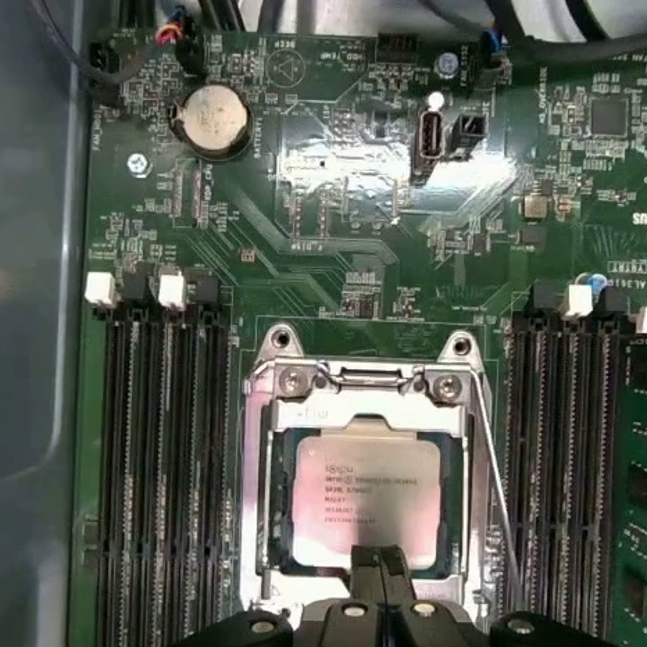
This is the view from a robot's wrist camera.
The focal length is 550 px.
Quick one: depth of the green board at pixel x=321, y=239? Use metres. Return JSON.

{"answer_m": 0.17}

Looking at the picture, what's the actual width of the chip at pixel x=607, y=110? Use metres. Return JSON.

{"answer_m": 0.01}

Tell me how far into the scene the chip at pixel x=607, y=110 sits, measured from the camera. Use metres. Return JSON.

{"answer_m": 0.17}

